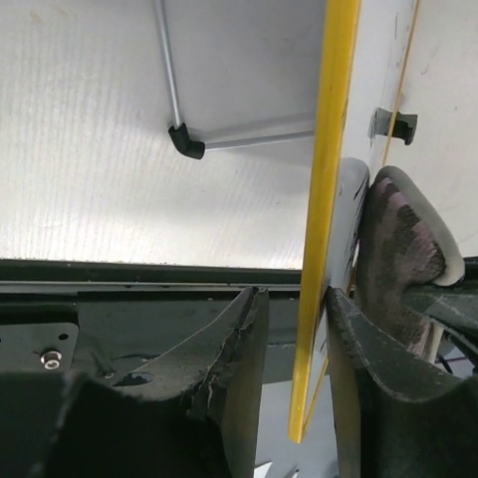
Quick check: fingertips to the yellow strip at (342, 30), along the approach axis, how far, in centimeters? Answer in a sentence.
The fingertips would draw even with the yellow strip at (342, 30) after a forward move of 1.3 cm.

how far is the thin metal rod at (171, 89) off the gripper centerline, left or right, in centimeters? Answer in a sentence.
Centering the tool tip on the thin metal rod at (171, 89) calls for a sideways translation of 7.0 cm left.

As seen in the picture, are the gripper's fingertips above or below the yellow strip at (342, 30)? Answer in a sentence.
In the picture, the gripper's fingertips are below the yellow strip at (342, 30).

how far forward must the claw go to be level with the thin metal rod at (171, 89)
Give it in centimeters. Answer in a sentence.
The approach depth from the fingertips to the thin metal rod at (171, 89) is about 13.4 cm.

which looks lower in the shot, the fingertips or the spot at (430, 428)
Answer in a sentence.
The spot at (430, 428) is lower in the shot.

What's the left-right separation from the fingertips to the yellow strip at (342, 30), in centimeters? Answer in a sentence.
The horizontal offset in the image from the tool tip to the yellow strip at (342, 30) is 1.0 cm right.

